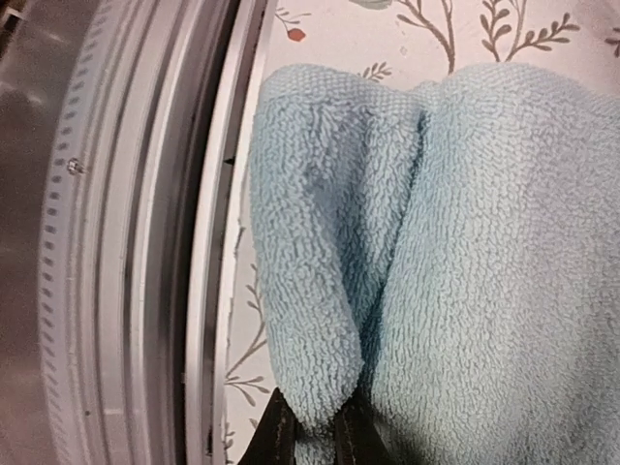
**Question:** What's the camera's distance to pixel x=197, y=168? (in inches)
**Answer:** around 5.9 inches

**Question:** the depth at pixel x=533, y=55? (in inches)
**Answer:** around 3.2 inches

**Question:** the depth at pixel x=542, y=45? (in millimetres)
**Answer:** around 81 millimetres

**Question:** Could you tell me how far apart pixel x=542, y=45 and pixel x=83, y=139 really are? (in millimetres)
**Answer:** around 231 millimetres

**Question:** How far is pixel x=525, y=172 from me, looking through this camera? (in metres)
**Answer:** around 0.075 metres

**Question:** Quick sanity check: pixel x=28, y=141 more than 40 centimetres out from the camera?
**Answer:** no

